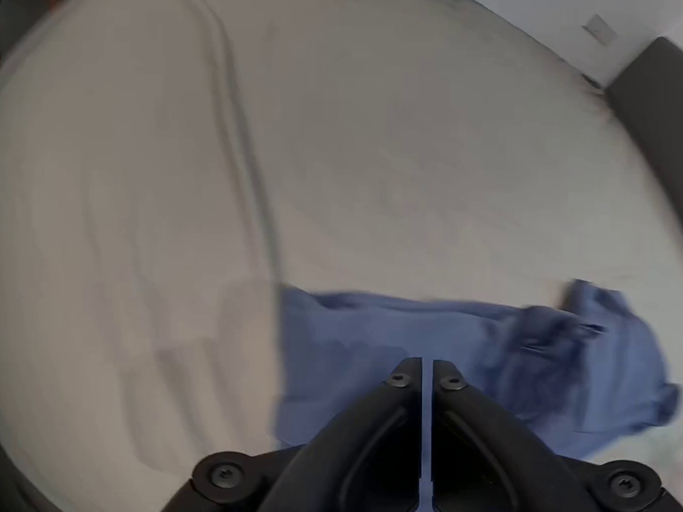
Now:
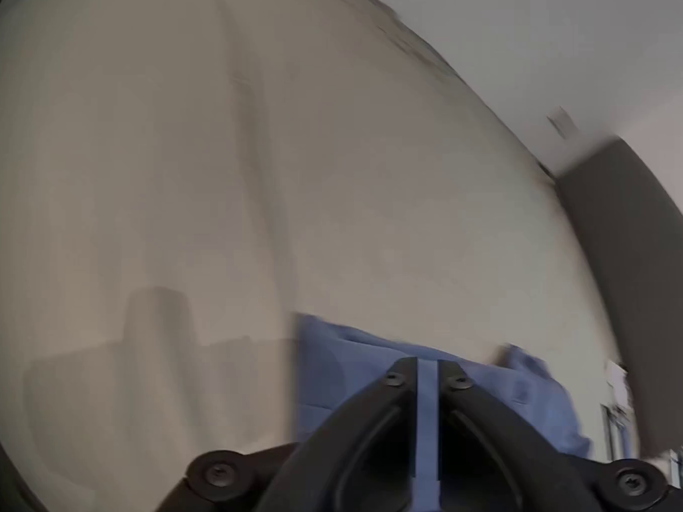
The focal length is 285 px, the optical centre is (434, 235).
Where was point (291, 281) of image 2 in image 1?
[280, 247]
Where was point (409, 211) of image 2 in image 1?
[429, 140]
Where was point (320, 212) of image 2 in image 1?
[312, 163]
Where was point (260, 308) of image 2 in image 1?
[246, 284]
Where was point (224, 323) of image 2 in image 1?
[209, 309]
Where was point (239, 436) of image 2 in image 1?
[231, 429]
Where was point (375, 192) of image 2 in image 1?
[381, 127]
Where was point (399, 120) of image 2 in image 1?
[405, 51]
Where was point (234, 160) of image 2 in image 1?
[208, 137]
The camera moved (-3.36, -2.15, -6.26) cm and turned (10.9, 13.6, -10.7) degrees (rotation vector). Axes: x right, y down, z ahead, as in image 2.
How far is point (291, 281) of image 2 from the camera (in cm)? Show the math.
Same point in image 1: (280, 247)
Lens distortion: too large to triangulate
Depth by eye ≈ 21.0 cm
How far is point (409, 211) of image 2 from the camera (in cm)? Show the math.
Same point in image 1: (429, 140)
Lens distortion: small
Without the rotation = (429, 140) rotated by (-10.9, -13.6, 10.7) degrees = (374, 190)
Disparity in x = 374 - 409 = -35 px
Pixels from centre = 374 - 434 = -60 px
Depth = (focal length × move right - pixels from centre × move ahead) / disparity = (285 × (-3.36) - (-60) × (-6.26)) / (-35) = (-957.6 - 375.6) / (-35) = -1333.2 / (-35) = 38.1 cm
